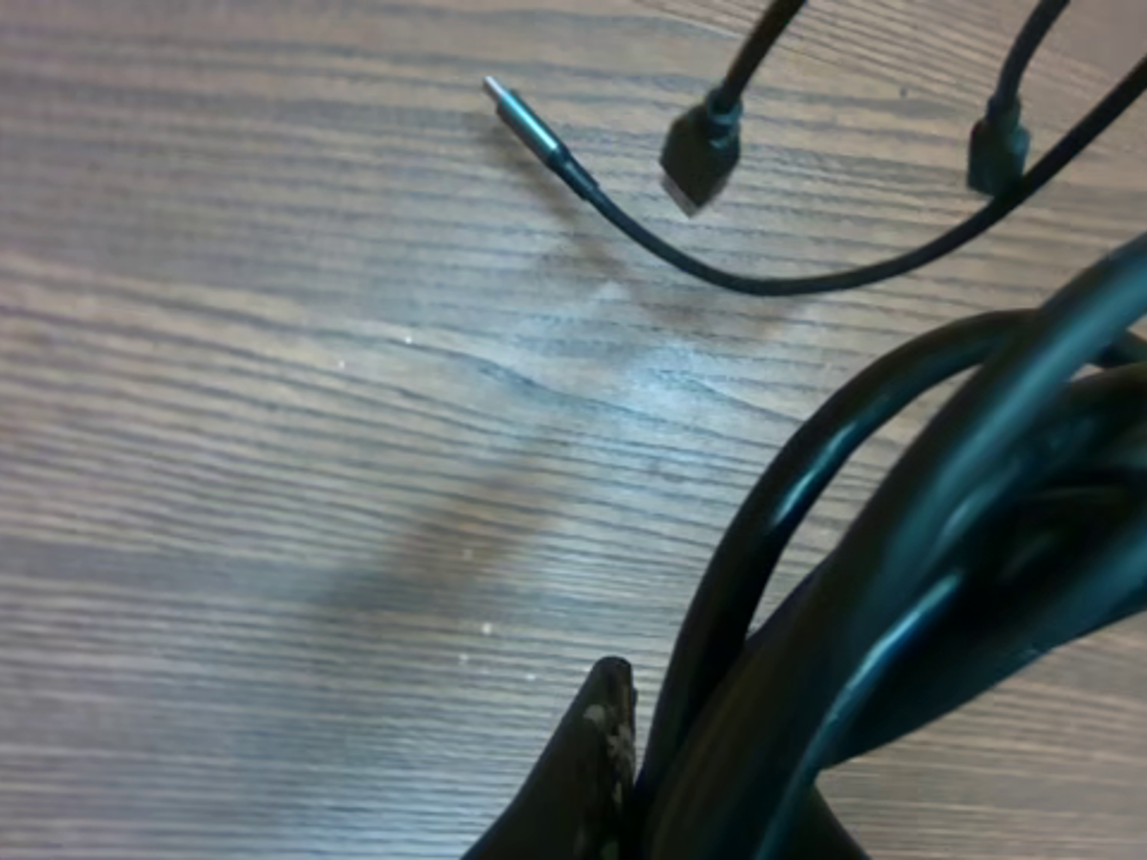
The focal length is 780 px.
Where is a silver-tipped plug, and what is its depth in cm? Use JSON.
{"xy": [514, 115], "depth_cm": 24.2}
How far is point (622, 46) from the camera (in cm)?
25.4
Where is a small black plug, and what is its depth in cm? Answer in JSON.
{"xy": [701, 146], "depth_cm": 25.8}
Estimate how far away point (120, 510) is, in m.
0.203
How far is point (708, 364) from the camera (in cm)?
25.4
